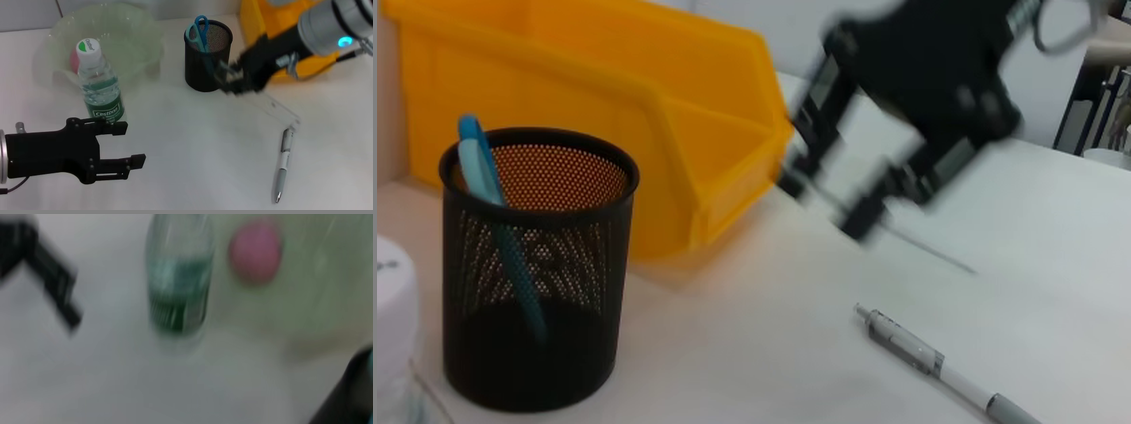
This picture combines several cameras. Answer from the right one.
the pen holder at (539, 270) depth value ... 0.338 m
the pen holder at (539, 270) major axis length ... 0.127 m
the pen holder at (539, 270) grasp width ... 0.076 m
